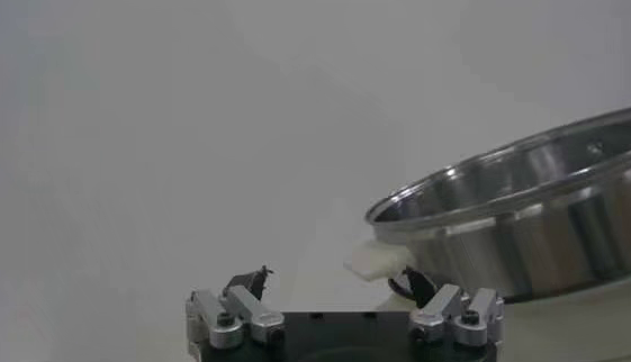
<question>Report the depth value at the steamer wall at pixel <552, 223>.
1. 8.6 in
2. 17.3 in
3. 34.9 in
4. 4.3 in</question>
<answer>1.</answer>
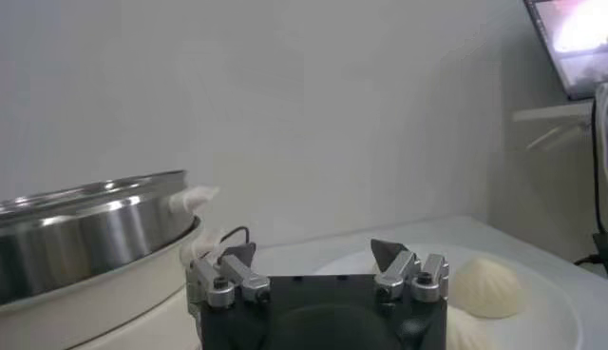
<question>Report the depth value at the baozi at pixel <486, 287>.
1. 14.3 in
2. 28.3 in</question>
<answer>1.</answer>
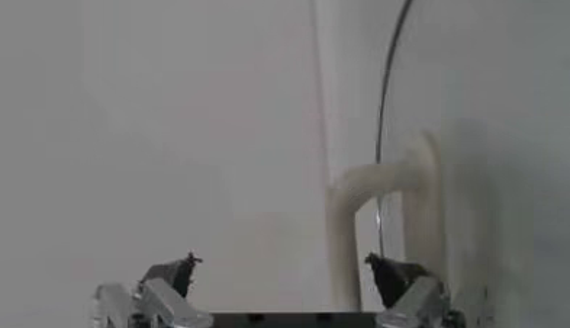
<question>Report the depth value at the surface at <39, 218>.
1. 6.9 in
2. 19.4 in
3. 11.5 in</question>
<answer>2.</answer>
